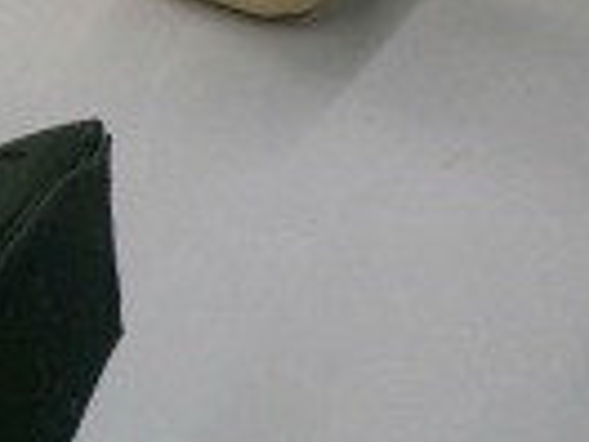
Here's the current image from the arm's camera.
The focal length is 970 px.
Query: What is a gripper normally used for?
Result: It is normally used for grasping and holding objects.
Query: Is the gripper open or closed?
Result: It can't be determined from this photo, because not enough of the gripper is clearly visible.
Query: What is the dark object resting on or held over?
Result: The dark object is on or over a plain whitish-grey surface.
Query: Depth estimate for the spot at (568,55), please. Answer in cm.
Result: 36.2
Query: Give me the range from the camera to the tabletop at (497,225). Answer in cm.
Result: 29.8
